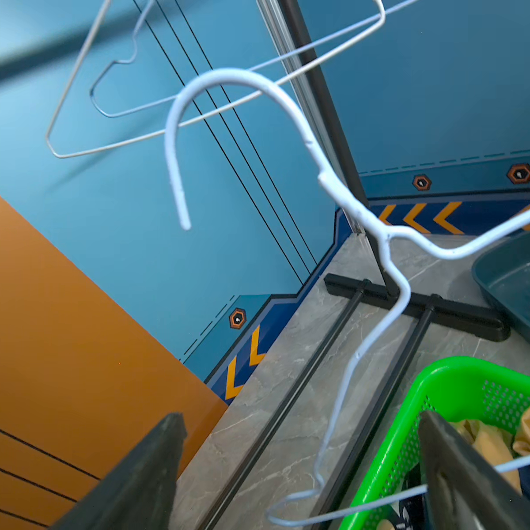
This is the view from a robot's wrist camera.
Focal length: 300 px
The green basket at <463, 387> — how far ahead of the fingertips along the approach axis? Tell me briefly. Looks like 22.0 cm.
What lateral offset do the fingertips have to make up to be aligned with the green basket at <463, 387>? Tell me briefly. From here, 21.5 cm right.
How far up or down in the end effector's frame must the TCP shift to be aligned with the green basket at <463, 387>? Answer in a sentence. Move the gripper 23.4 cm down.
